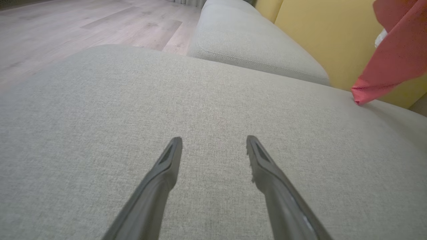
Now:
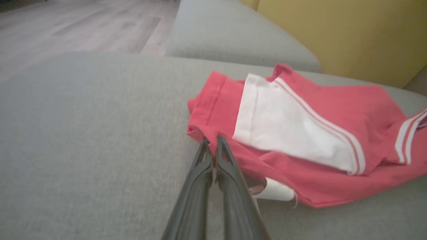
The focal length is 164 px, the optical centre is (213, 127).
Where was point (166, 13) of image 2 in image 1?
[187, 17]
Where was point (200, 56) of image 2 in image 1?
[219, 60]
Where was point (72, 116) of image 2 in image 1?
[121, 94]
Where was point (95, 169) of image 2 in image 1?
[142, 131]
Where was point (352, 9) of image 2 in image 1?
[363, 30]
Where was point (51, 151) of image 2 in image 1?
[108, 116]
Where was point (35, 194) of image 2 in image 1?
[99, 142]
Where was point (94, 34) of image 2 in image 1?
[119, 31]
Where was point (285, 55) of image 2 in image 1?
[297, 66]
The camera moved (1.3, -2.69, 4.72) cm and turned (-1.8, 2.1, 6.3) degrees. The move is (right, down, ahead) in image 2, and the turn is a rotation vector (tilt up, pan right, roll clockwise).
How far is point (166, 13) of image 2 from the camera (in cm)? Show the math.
Match in image 1: (187, 17)
Lens distortion: small
Corrected for the turn = (187, 17) rotated by (1.8, -2.1, -6.3) degrees = (168, 12)
Parallax in x = 168 - 166 = 2 px, too small to triangulate
Estimated depth ≈ 215.0 cm
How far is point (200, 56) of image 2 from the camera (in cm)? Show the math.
Match in image 1: (219, 60)
Lens distortion: small
Corrected for the turn = (219, 60) rotated by (1.8, -2.1, -6.3) degrees = (205, 54)
Parallax in x = 205 - 200 = 5 px, too small to triangulate
Estimated depth ≈ 49.6 cm
